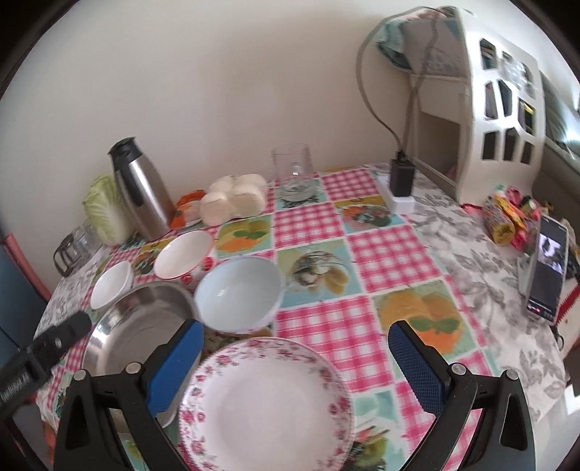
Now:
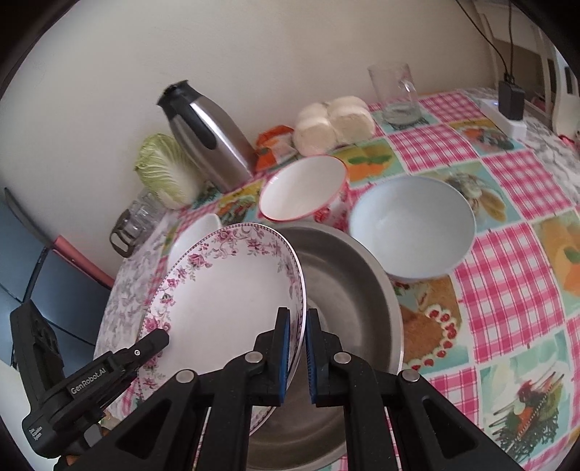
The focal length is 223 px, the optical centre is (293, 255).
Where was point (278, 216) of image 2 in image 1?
[162, 275]
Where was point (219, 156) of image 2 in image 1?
[145, 211]
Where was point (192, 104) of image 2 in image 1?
[132, 163]
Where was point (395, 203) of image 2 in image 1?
[238, 276]
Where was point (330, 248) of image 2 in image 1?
[181, 303]
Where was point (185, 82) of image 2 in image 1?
[133, 139]
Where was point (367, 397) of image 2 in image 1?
on the gripper
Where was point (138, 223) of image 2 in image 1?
[78, 249]
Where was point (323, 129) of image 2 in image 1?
[221, 204]
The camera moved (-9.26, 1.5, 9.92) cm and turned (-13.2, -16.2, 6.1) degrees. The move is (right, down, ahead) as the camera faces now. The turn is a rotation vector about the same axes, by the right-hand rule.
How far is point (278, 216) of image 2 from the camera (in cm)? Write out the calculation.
In image 1: (162, 275)
Lens distortion: too large to triangulate
Estimated depth ≈ 26.5 cm
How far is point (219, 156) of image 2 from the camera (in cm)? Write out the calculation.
In image 1: (145, 211)
Lens distortion: too large to triangulate
Estimated depth ≈ 40.3 cm
